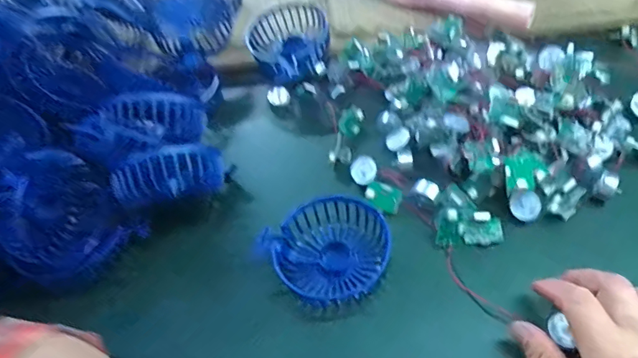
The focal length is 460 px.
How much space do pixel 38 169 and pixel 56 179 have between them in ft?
0.05

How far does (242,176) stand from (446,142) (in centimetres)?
18.9

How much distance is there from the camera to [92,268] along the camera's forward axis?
0.38 metres

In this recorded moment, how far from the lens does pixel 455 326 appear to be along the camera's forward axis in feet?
1.09

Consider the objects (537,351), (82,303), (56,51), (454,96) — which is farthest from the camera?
(56,51)

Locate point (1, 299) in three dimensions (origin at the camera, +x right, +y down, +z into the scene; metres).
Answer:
(-0.231, 0.087, 0.351)

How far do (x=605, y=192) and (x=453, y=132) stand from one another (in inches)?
5.11

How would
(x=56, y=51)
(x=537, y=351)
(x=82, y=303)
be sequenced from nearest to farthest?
(x=537, y=351), (x=82, y=303), (x=56, y=51)

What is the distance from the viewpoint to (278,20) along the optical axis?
0.52 meters

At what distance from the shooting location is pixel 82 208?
40.1 centimetres

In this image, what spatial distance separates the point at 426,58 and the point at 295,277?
27.4 centimetres

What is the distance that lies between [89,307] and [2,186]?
0.368ft

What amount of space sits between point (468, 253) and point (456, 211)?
0.04 m

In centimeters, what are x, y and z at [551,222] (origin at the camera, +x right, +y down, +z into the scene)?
(19.3, 3.6, 37.0)

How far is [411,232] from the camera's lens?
37.7 centimetres

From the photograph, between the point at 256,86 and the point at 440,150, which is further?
the point at 256,86

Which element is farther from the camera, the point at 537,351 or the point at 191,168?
the point at 191,168

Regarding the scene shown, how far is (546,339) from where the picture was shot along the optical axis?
28.1 cm

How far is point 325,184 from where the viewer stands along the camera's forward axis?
43.0 cm

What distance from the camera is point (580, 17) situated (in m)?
0.49

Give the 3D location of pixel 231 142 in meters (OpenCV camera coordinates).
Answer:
(-0.091, -0.039, 0.483)

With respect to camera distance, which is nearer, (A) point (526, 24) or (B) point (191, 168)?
(B) point (191, 168)

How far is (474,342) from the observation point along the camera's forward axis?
0.32 meters
